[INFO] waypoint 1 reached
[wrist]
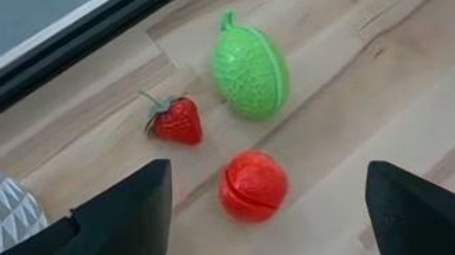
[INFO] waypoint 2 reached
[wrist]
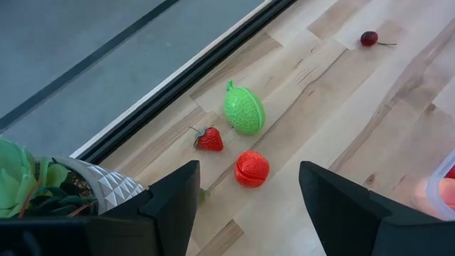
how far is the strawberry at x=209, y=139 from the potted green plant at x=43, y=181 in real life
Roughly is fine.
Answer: 18 centimeters
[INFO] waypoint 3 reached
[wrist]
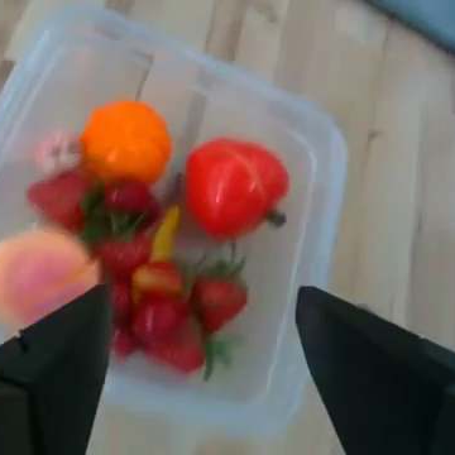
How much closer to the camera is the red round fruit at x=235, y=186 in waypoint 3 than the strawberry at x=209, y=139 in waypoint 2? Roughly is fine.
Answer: 9 centimeters
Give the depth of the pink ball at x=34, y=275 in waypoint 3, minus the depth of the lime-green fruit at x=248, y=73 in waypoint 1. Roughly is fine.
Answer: -12 centimeters
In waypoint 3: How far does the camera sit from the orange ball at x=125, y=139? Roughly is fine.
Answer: 22 centimeters
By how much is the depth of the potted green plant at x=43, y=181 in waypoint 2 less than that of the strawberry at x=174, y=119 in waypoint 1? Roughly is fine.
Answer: 14 centimeters
